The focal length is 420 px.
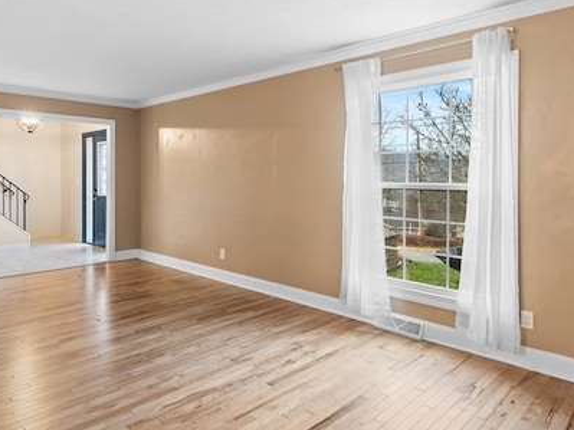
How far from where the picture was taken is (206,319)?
161 inches

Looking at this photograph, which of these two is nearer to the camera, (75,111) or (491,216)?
(491,216)

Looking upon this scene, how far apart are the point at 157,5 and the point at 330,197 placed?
8.14ft

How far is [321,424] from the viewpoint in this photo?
2491 millimetres

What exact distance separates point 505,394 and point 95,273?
497 cm

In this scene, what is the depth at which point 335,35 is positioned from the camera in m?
3.77

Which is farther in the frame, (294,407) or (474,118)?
(474,118)

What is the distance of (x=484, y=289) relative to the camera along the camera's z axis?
135 inches

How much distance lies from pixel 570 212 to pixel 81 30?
402cm

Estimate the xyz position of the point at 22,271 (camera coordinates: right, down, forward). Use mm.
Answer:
(-3876, 821, 5775)

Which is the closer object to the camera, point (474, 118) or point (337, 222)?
point (474, 118)

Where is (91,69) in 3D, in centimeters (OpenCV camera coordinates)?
(-232, -172, 461)

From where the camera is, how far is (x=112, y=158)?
21.5ft

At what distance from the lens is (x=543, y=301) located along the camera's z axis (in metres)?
3.31

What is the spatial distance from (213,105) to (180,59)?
50.8 inches

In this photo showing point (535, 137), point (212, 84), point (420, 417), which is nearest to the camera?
point (420, 417)

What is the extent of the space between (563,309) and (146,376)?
9.58 ft

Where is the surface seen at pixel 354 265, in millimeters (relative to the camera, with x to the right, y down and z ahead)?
(613, 464, 4171)

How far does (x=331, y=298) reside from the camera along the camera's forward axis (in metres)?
4.51

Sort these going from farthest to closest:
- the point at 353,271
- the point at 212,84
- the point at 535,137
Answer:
the point at 212,84 → the point at 353,271 → the point at 535,137

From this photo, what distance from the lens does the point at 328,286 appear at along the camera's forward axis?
14.9ft

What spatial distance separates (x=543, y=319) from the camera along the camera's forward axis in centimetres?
332

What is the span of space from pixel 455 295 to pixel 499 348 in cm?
48
